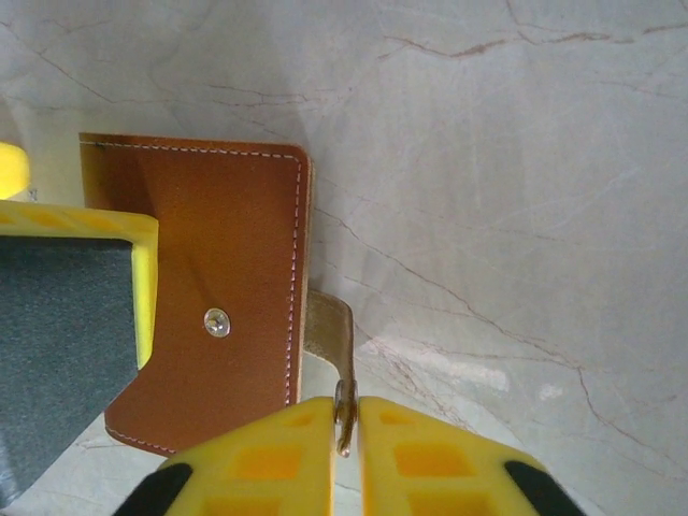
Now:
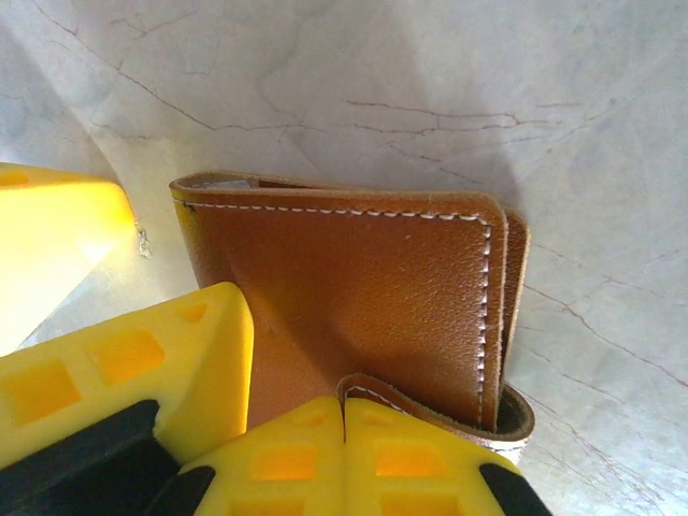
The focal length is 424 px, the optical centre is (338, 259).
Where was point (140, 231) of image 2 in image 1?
[31, 191]
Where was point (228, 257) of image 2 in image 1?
[110, 187]
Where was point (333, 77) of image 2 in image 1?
[201, 69]
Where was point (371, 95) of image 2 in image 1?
[223, 81]
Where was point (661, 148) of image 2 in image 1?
[374, 115]
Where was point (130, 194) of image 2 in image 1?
[31, 156]
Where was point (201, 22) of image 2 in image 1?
[115, 27]
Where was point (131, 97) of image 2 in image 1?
[48, 76]
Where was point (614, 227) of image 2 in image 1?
[360, 163]
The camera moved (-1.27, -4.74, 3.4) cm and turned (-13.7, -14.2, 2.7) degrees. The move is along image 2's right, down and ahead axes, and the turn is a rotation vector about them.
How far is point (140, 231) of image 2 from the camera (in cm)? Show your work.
Same point in image 1: (31, 191)
Lens distortion: small
With the camera's turn undone = (31, 191) rotated by (13.7, 14.2, -2.7) degrees = (152, 109)
Parallax in y = 109 - 231 = -122 px
Pixels from centre = 109 - 259 = -150 px
Depth = (focal length * move down - pixels from centre * move ahead) / parallax = (424 * (-4.74) - (-150) * 3.4) / (-122) = (-2009.76 - (-510)) / (-122) = -1499.76 / (-122) = 12.3 cm
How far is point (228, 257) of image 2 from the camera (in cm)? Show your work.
Same point in image 1: (110, 187)
Lens distortion: small
With the camera's turn undone = (110, 187) rotated by (13.7, 14.2, -2.7) degrees = (217, 97)
Parallax in y = 97 - 257 = -160 px
Pixels from centre = 97 - 259 = -162 px
Depth = (focal length * move down - pixels from centre * move ahead) / parallax = (424 * (-4.74) - (-162) * 3.4) / (-160) = (-2009.76 - (-550.8)) / (-160) = -1458.96 / (-160) = 9.1 cm
